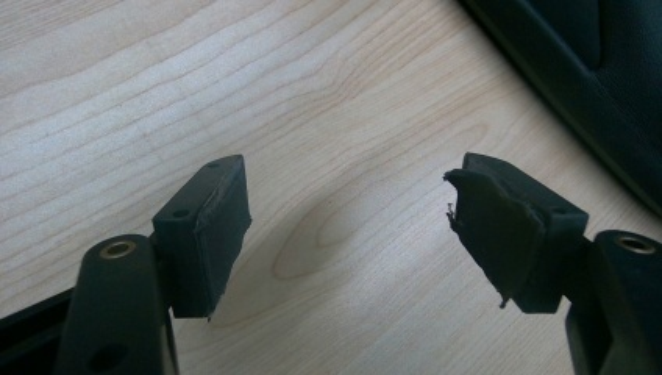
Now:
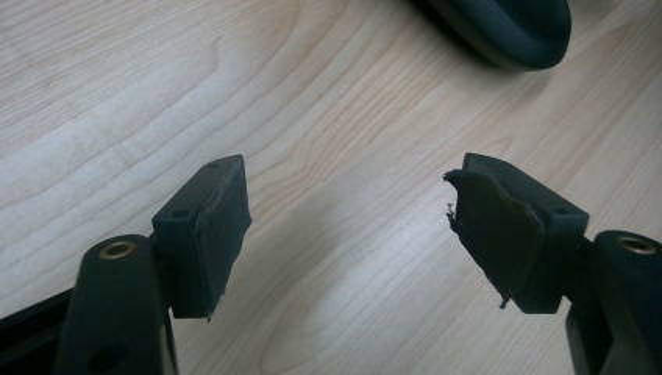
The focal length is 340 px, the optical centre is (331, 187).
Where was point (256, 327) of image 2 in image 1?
[272, 231]
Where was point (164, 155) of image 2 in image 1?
[195, 54]
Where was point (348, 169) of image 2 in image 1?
[377, 92]
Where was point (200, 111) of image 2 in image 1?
[234, 17]
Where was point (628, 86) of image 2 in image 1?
out of view
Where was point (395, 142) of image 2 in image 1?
[427, 72]
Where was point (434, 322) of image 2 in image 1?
[451, 253]
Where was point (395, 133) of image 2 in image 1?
[428, 63]
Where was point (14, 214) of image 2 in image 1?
[47, 91]
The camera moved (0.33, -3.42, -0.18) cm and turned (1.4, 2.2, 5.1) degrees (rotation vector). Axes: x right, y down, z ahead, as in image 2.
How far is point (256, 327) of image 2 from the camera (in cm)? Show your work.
In image 1: (272, 231)
Lens distortion: small
Corrected for the turn = (272, 231) rotated by (-1.4, -2.2, -5.1) degrees = (263, 246)
Shift in y = 246 − 327 = -81 px
Pixels from centre = 246 − 187 = 59 px
Depth = (focal length × move down − pixels from centre × move ahead) ÷ shift = (340 × (-3.42) − 59 × (-0.18)) ÷ (-81) = (-1162.8 − (-10.62)) ÷ (-81) = -1152.18 ÷ (-81) = 14.2 cm
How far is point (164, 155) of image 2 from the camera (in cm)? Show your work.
In image 1: (195, 54)
Lens distortion: small
Corrected for the turn = (195, 54) rotated by (-1.4, -2.2, -5.1) degrees = (170, 75)
Shift in y = 75 − 155 = -80 px
Pixels from centre = 75 − 187 = -112 px
Depth = (focal length × move down − pixels from centre × move ahead) ÷ shift = (340 × (-3.42) − (-112) × (-0.18)) ÷ (-80) = (-1162.8 − 20.16) ÷ (-80) = -1182.96 ÷ (-80) = 14.8 cm
